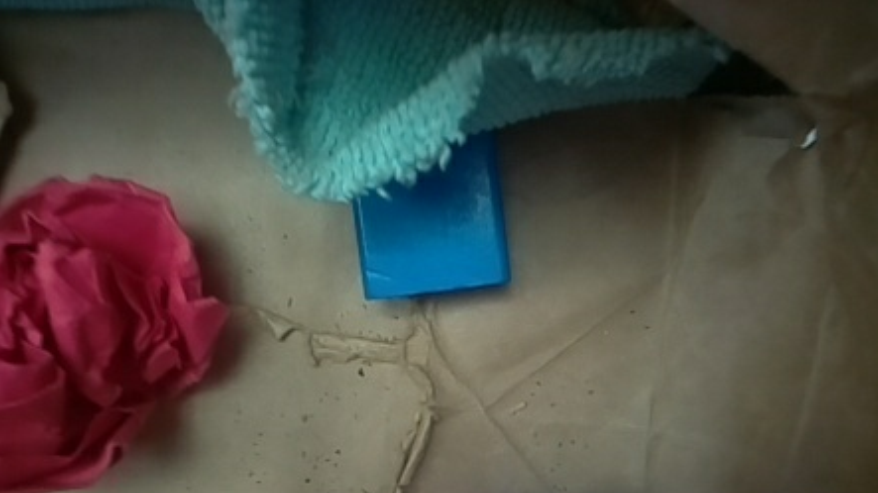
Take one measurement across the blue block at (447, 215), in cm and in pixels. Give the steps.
Physical size ≈ 3.0 cm
Endpoints: (355, 227), (503, 209)
Apparent size = √((503 − 355)² + (227 − 209)²) = 149 px
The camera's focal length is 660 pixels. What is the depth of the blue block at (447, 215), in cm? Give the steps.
Distance from the camera = focal length × physical size ÷ apparent size = 660 × 3.0 ÷ 149 = 13.3 cm
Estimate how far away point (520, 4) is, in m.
0.13
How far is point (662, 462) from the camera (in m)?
0.15
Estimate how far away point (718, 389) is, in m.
0.15
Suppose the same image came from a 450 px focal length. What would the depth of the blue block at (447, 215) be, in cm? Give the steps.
Distance from the camera = focal length × physical size ÷ apparent size = 450 × 3.0 ÷ 149 = 9.1 cm
